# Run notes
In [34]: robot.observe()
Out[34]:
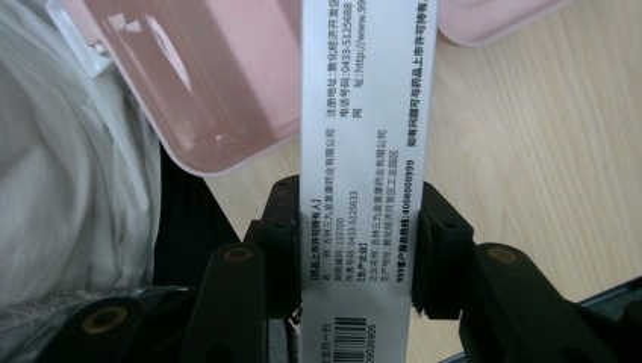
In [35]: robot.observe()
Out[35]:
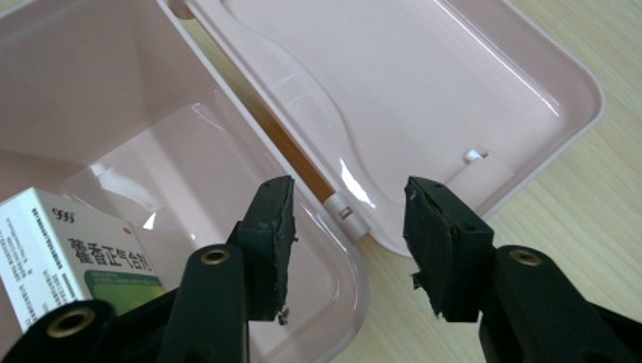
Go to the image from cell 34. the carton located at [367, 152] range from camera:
8.2cm.
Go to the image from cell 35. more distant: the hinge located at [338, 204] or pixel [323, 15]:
Pixel [323, 15].
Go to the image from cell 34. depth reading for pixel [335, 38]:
7.5cm.
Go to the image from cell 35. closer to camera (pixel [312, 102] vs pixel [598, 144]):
Pixel [312, 102].
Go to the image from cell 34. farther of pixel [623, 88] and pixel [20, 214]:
Pixel [623, 88].
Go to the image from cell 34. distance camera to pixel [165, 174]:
37.5cm.
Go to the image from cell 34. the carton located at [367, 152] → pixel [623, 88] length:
37.5cm.
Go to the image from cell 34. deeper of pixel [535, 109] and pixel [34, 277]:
Pixel [535, 109].
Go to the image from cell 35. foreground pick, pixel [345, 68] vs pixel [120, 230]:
Pixel [345, 68].
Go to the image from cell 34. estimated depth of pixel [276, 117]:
30.6cm.
